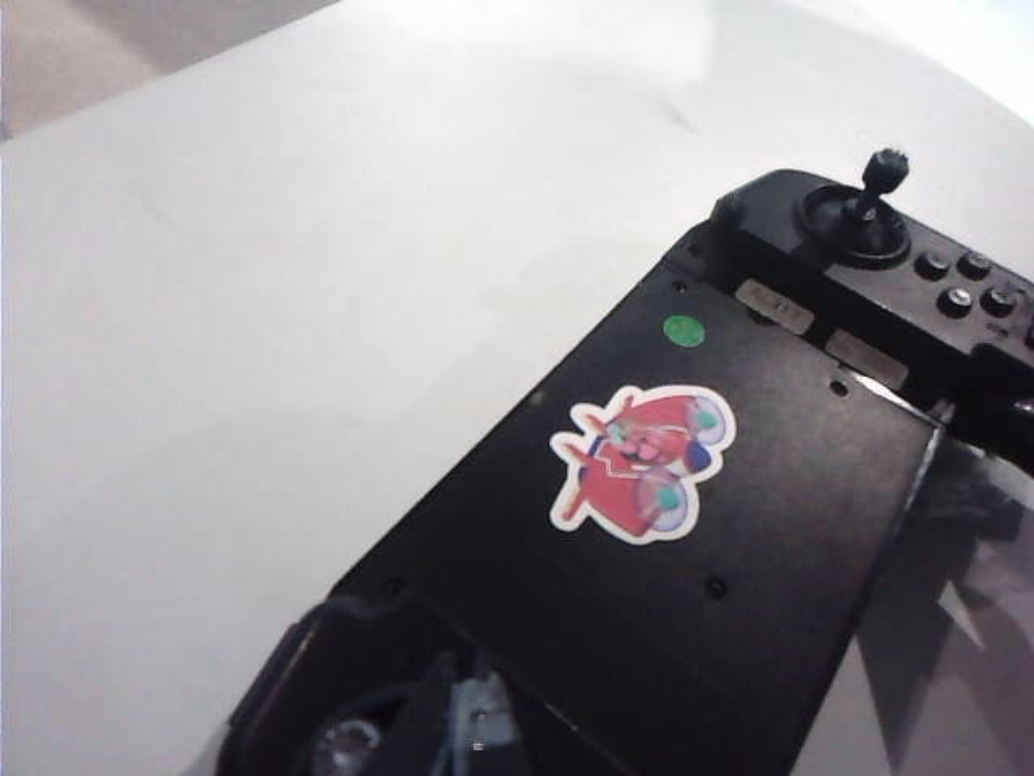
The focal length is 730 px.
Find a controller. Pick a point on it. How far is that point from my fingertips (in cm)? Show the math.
Where the fingertips would meet: pixel (459, 684), depth ≈ 9.5 cm
Controller: pixel (626, 589), depth ≈ 14.0 cm
Ahead = object depth − fingertip depth = 14.0 − 9.5 = 4.5 cm
Right of the fingertips ≈ 2.7 cm
Down from the fingertips ≈ 0.0 cm
Total distance = √(ahead² + right² + down²) = √(4.5² + 2.7² + 0.0²) = 5.2 cm
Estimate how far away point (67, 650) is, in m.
0.14
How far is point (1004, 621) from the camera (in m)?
0.20
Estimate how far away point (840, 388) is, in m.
0.18
